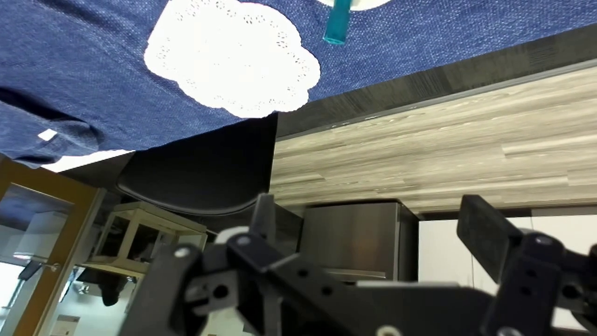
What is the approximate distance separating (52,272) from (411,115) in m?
3.41

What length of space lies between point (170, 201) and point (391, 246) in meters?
1.98

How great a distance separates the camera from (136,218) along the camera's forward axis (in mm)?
3308

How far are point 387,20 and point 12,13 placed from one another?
0.49 metres

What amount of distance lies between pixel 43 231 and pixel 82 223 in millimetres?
544

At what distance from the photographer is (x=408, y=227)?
9.027ft

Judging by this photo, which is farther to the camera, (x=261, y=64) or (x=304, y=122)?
(x=304, y=122)

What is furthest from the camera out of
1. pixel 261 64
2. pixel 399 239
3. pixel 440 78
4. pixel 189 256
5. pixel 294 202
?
pixel 294 202

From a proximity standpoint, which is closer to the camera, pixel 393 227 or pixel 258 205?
pixel 258 205

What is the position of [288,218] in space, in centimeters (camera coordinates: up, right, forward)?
(-48.8, -11.6, 334.8)

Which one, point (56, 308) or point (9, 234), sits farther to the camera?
point (9, 234)

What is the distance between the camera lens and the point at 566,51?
4.045 ft

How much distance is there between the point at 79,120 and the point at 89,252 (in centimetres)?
355.9

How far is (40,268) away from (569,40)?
4337mm

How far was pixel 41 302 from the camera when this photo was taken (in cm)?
305.2

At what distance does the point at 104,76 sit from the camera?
21.76 inches

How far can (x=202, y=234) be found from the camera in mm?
4121

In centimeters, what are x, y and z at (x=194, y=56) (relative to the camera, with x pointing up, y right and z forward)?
(15.6, -14.8, 47.5)

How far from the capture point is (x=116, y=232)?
3.64 meters

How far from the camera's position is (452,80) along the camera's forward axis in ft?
4.73

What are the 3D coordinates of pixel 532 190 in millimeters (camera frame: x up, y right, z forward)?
(-144, 1525, 2252)

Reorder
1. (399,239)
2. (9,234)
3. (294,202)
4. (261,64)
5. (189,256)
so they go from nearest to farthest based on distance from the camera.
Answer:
(189,256) → (261,64) → (399,239) → (294,202) → (9,234)

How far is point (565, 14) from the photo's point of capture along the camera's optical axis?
0.34 meters
